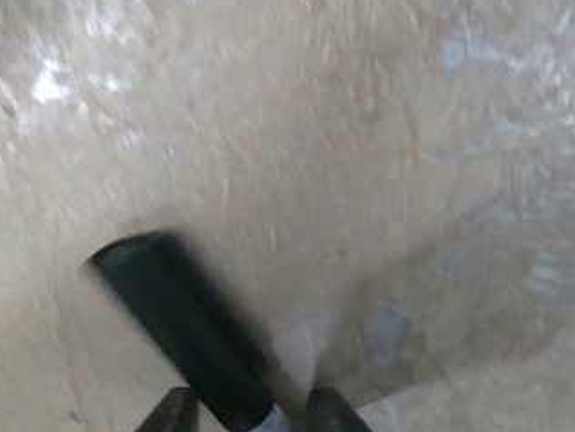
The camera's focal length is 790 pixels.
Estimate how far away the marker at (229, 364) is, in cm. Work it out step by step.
Actual size ~ 1.4 cm
Edges: (197, 392), (255, 343)
Apparent size = sqrt((255 - 197)**2 + (392 - 343)**2) = 76 px
Depth = focal length * actual size / apparent size = 790 * 1.4 / 76 = 14.6 cm
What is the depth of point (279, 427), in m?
0.15
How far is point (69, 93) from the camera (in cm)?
12.1
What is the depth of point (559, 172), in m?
0.12
